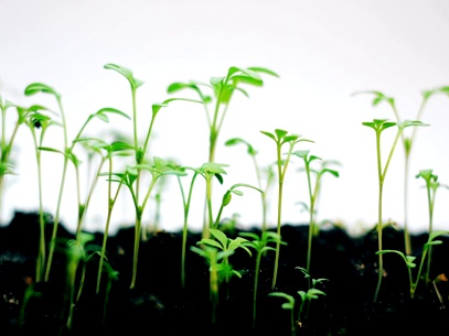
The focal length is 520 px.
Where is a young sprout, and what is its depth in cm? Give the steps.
Pixel: (141, 156)
Edges: (128, 68), (135, 284)
Size in the image = √((135 − 128)² + (284 − 68)²) = 216 px
True size ≈ 5.7 cm
Depth = focal length × true size ÷ size in the image = 520 × 5.7 ÷ 216 = 13.7 cm
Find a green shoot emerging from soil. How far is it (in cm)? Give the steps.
Pixel: (382, 174)
Edges: (375, 300), (388, 121)
Size in the image = √((388 − 375)² + (300 − 121)²) = 179 px
True size ≈ 4.9 cm
Depth = focal length × true size ÷ size in the image = 520 × 4.9 ÷ 179 = 14.2 cm
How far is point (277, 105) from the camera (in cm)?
19.0
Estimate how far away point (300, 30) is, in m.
0.19
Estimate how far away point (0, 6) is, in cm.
18.4
